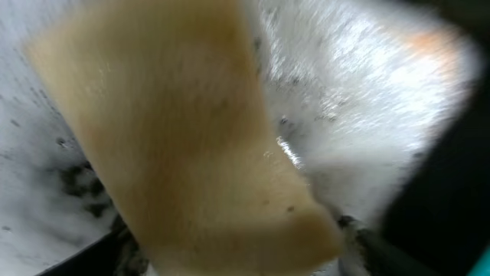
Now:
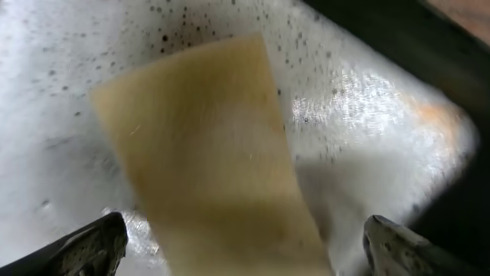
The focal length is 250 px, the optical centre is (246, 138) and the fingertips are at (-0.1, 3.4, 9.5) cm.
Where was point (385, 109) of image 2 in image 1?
[372, 47]
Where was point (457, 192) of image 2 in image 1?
[465, 127]
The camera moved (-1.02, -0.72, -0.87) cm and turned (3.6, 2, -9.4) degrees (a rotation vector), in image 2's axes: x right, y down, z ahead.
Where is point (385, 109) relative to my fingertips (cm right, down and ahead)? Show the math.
Match in image 1: (372, 47)
Lens distortion: small
With the camera's turn undone = (372, 47) rotated by (-3.6, -2, 9.4) degrees = (371, 86)
Shift in y = 86 − 109 = -23 px
Pixels from centre = 86 − 138 = -52 px
Depth = (focal length × move down − pixels from centre × move ahead) ÷ shift = (250 × (-0.72) − (-52) × (-0.87)) ÷ (-23) = (-180 − 45.24) ÷ (-23) = -225.24 ÷ (-23) = 9.8 cm
Right of the camera = (x − centre x) × depth ÷ focal length = (385 − 246) × 9.8 ÷ 250 = 5.4 cm
Down from the camera = (y − centre y) × depth ÷ focal length = (109 − 138) × 9.8 ÷ 250 = -1.1 cm
Offset = (right, down, depth) − fingertips = (5.4, -1.1, 9.8) − (-0.1, 3.4, 9.5) = (5.5, -4.5, 0.3) cm
If I closed now, would that point be between the fingertips? no
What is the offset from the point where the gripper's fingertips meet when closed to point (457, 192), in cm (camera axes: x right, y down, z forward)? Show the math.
Match in image 1: (465, 127)
Lens distortion: small
With the camera's turn undone = (465, 127) rotated by (-3.6, -2, 9.4) degrees = (448, 177)
Shift in y = 177 − 192 = -15 px
Pixels from centre = 177 − 138 = 39 px
Depth = (focal length × move down − pixels from centre × move ahead) ÷ shift = (250 × (-0.72) − 39 × (-0.87)) ÷ (-15) = (-180 − (-33.93)) ÷ (-15) = -146.07 ÷ (-15) = 9.7 cm
Right of the camera ≈ 8.4 cm
Down from the camera ≈ 2.1 cm
Offset = (right, down, depth) − fingertips = (8.4, 2.1, 9.7) − (-0.1, 3.4, 9.5) = (8.5, -1.3, 0.2) cm
If I closed now, would that point be between the fingertips? no
